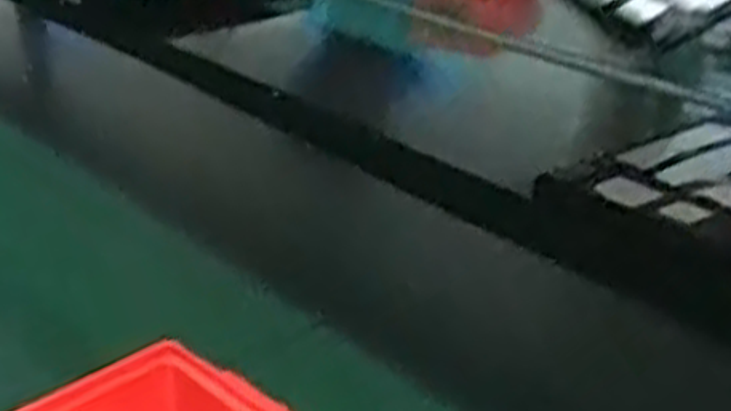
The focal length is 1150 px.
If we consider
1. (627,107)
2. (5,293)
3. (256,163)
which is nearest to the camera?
(5,293)

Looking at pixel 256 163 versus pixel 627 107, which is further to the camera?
pixel 256 163

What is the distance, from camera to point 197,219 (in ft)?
4.651

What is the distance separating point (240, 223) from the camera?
1418mm

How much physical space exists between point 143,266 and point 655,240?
344 mm

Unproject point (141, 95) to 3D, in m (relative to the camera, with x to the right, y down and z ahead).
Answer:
(-0.249, -0.123, 1.259)

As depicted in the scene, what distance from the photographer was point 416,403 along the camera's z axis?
61.2cm

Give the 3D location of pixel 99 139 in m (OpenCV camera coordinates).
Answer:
(-0.313, -0.077, 1.333)

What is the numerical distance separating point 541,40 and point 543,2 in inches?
3.02

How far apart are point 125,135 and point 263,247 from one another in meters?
0.234

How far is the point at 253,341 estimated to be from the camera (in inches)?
25.59

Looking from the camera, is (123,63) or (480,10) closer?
(123,63)

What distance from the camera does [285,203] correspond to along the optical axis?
139.4 cm

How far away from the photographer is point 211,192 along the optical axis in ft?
4.545

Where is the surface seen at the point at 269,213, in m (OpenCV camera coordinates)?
(-0.118, 0.010, 1.405)

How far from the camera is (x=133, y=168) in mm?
1364

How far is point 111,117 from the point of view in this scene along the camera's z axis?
1.297 metres

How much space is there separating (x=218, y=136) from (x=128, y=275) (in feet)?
2.193

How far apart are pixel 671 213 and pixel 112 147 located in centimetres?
74.9

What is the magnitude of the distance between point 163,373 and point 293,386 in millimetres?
154

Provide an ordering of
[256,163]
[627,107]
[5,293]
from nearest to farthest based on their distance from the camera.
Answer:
[5,293] < [627,107] < [256,163]

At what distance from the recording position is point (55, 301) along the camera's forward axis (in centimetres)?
62.6
